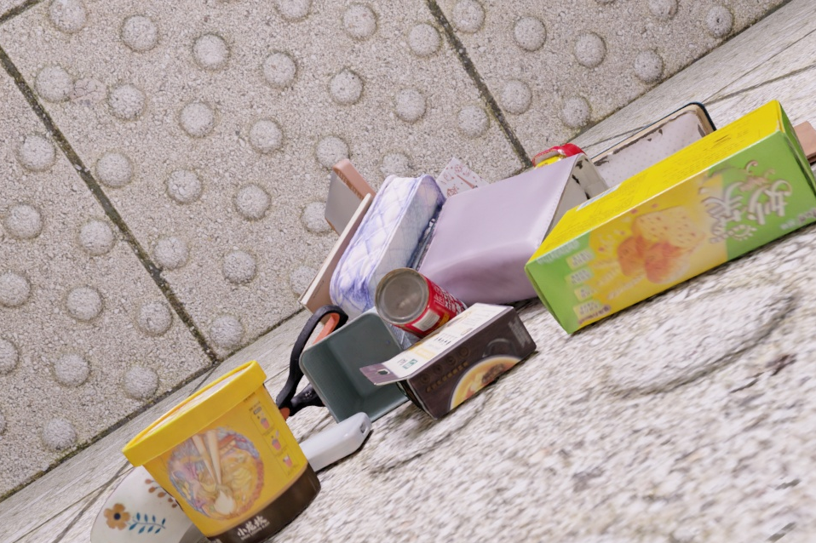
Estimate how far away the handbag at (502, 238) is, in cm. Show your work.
Edges: (565, 158), (467, 304)
True size ≈ 18.6 cm
Size in pixels = sqrt((565 - 467)^2 + (304 - 158)^2) = 176 px
Focal length ≈ 780 px
Depth = focal length * true size / size in pixels = 780 * 18.6 / 176 = 82.4 cm
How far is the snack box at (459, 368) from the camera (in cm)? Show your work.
Edges: (376, 385), (514, 307)
True size ≈ 13.3 cm
Size in pixels = sqrt((514 - 376)^2 + (385 - 307)^2) = 159 px
Depth = focal length * true size / size in pixels = 780 * 13.3 / 159 = 65.2 cm
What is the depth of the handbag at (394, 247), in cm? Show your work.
Edges: (430, 175), (349, 320)
True size ≈ 19.2 cm
Size in pixels = sqrt((430 - 349)^2 + (320 - 175)^2) = 166 px
Depth = focal length * true size / size in pixels = 780 * 19.2 / 166 = 90.2 cm
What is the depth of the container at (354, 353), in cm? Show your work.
Edges: (335, 330), (389, 412)
True size ≈ 9.7 cm
Size in pixels = sqrt((389 - 335)^2 + (412 - 330)^2) = 98 px
Depth = focal length * true size / size in pixels = 780 * 9.7 / 98 = 77.2 cm
